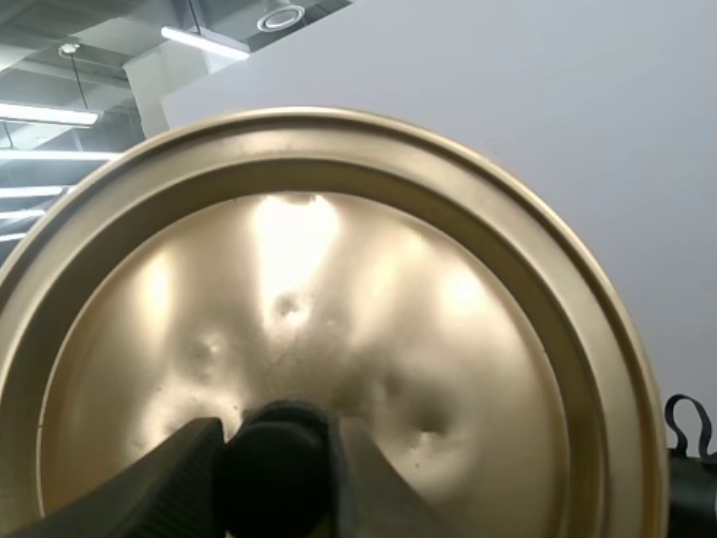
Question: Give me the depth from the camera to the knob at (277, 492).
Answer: The knob at (277, 492) sits about 11.3 centimeters away.

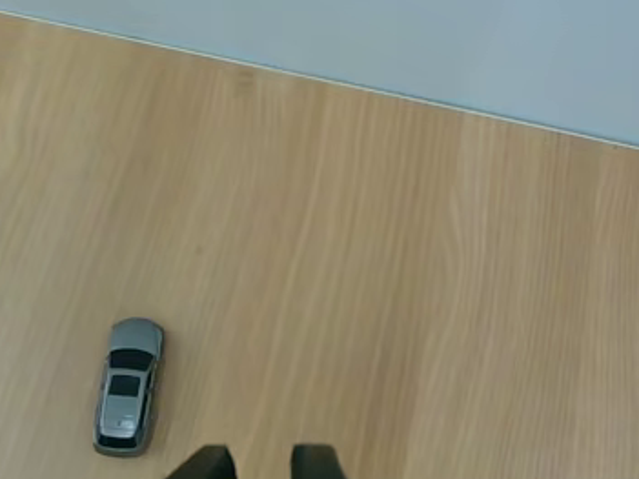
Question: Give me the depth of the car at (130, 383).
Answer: The car at (130, 383) sits about 33.7 centimeters away.

